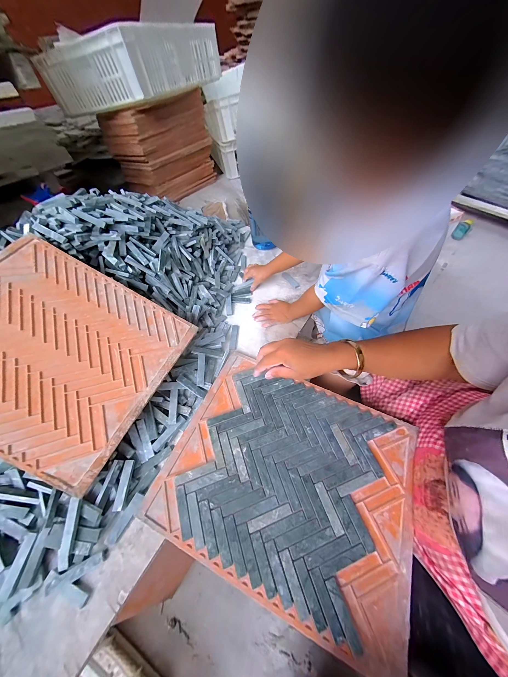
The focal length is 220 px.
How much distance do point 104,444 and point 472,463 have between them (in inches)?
17.69

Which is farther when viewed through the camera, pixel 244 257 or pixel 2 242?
pixel 244 257

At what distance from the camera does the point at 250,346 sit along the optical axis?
48.0cm

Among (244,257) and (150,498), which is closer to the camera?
(150,498)

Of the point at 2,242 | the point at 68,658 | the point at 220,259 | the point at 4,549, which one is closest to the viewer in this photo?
the point at 68,658

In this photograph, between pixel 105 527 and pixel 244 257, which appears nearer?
pixel 105 527

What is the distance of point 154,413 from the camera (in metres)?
0.382

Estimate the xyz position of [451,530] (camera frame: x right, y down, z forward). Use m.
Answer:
(0.238, 0.233, 0.264)

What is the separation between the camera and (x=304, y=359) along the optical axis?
1.083 feet

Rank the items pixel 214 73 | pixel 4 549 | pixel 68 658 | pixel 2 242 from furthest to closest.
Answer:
pixel 214 73
pixel 2 242
pixel 4 549
pixel 68 658

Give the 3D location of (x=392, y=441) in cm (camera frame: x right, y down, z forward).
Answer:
(23.3, 17.2, 36.7)

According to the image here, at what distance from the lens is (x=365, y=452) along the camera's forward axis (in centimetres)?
35.3

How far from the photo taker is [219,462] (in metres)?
0.351

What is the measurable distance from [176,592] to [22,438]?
24.04 inches

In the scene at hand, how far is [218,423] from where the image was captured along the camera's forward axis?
380 millimetres

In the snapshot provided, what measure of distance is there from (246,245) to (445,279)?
1175mm

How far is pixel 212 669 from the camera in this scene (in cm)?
50.0

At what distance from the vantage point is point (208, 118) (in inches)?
40.94

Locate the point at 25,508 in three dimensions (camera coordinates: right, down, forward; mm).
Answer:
(-326, 243, 313)

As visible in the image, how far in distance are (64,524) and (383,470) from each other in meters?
0.463

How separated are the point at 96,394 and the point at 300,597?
0.388 m

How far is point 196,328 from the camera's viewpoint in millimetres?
424

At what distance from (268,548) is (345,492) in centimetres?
13.3
